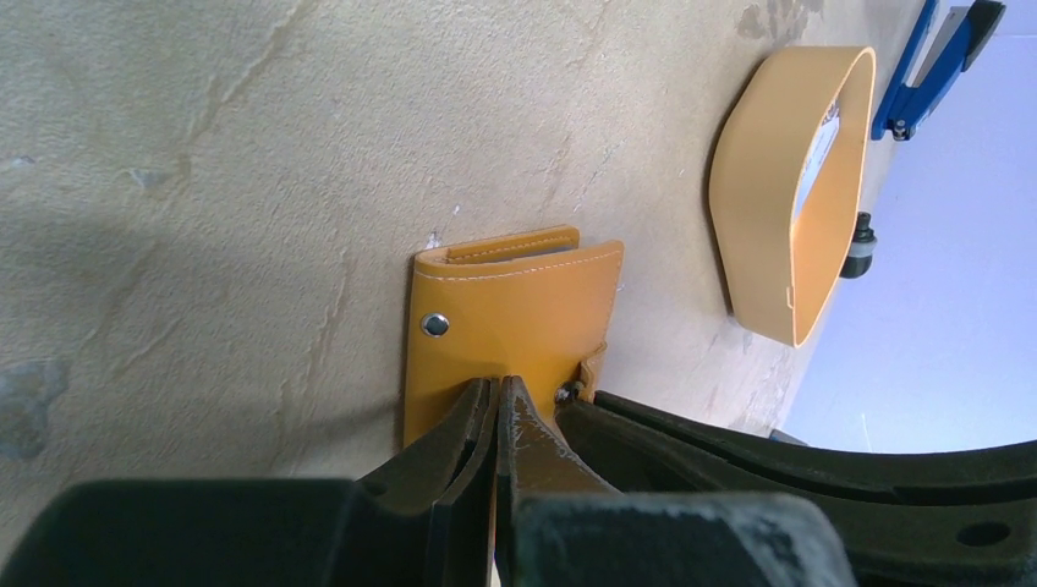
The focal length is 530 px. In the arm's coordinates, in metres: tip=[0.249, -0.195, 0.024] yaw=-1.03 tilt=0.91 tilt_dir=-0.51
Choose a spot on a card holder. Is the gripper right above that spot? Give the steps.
Card holder: at (512, 294)
Spot straight below the gripper: (499, 387)
Gap right in the image ≈ 0.007 m
Gap up in the image ≈ 0.026 m
Image right, in the arm's axes = (cos(yaw), sin(yaw)) = (cos(-1.03), sin(-1.03)) = (0.515, -0.857)
Image up, in the arm's axes = (-sin(yaw), cos(yaw)) = (0.857, 0.515)
Move = gap right × image right + gap up × image up = 0.007 × (0.515, -0.857) + 0.026 × (0.857, 0.515) = (0.026, 0.007) m
Goal = tip + move = (0.249, -0.195) + (0.026, 0.007) = (0.275, -0.188) m
Distance to move = √(0.026² + 0.007²) = 0.027 m
Lined up (within 0.02 m)? 0.027 ≥ 0.02, so no
